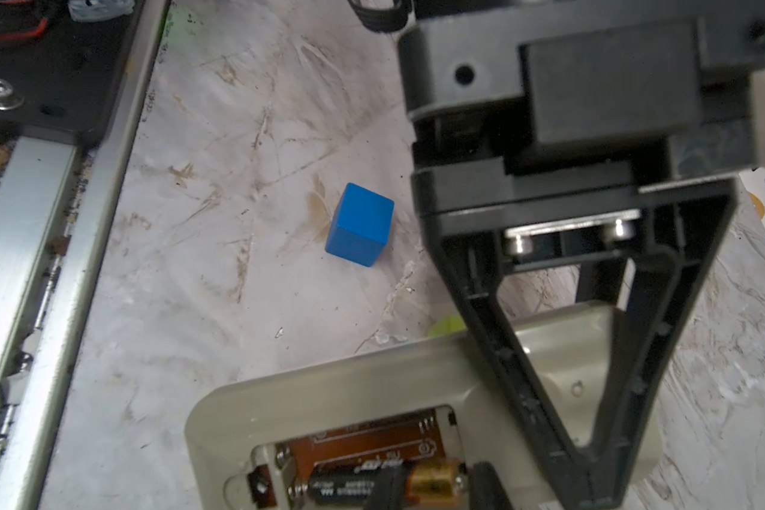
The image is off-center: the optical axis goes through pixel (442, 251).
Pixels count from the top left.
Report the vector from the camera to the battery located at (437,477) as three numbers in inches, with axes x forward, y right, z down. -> (4.1, 0.0, 2.1)
